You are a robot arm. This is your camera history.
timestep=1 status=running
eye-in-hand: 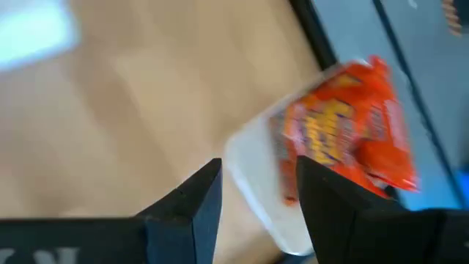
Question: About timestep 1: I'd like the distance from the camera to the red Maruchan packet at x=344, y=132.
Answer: roughly 24 cm

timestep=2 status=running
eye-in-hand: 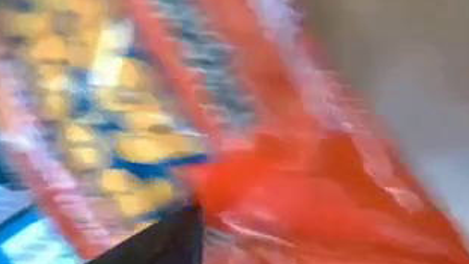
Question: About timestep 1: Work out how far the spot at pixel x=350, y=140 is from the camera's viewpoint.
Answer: roughly 24 cm

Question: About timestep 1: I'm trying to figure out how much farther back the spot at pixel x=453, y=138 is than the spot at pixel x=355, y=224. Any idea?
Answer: roughly 154 cm

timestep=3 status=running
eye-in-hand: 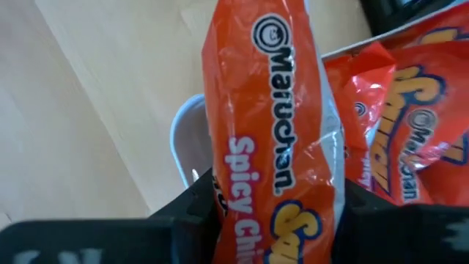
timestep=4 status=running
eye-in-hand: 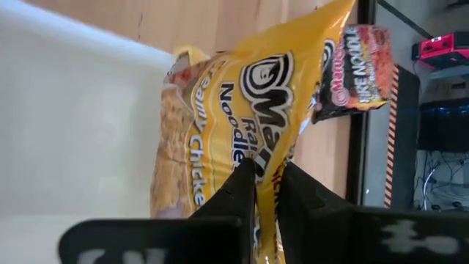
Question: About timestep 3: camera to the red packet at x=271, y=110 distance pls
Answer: roughly 6 cm

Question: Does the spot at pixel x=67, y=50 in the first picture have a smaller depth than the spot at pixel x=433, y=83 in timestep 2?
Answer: no

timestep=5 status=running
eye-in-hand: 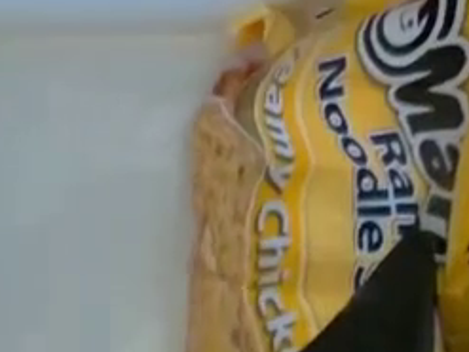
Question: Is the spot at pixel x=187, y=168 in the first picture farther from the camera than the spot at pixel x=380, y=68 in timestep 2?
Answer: yes

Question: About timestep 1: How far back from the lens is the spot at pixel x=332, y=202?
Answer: roughly 8 cm

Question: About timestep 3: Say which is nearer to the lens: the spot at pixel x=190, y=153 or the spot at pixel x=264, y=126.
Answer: the spot at pixel x=264, y=126

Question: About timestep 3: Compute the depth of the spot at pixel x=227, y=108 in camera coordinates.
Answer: roughly 6 cm

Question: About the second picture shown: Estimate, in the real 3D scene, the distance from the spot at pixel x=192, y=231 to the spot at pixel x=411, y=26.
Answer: roughly 6 cm

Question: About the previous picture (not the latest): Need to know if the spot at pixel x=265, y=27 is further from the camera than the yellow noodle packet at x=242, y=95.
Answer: yes

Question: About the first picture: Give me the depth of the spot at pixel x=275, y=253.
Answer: roughly 31 cm

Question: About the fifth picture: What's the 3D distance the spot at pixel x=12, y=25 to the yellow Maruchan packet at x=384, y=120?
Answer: roughly 12 cm

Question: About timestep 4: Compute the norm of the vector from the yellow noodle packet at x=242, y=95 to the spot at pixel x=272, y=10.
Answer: roughly 23 cm

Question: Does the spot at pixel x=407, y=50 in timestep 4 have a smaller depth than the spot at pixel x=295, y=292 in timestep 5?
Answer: no

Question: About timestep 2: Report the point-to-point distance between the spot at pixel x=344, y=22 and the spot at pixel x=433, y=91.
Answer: roughly 3 cm

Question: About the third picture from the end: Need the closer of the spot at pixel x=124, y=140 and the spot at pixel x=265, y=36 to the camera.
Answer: the spot at pixel x=265, y=36

